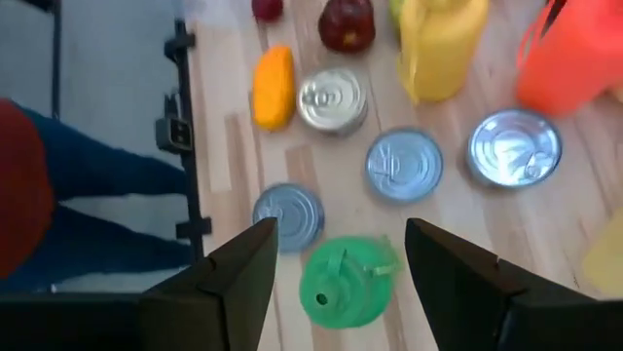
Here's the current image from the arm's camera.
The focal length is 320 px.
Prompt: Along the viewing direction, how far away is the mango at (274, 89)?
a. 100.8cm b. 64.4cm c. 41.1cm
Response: c

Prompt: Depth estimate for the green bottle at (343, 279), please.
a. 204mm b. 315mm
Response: a

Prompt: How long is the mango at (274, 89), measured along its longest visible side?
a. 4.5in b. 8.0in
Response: a

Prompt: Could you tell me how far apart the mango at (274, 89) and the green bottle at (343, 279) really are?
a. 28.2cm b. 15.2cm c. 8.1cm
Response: a

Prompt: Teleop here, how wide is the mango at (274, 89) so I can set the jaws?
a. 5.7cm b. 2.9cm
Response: a

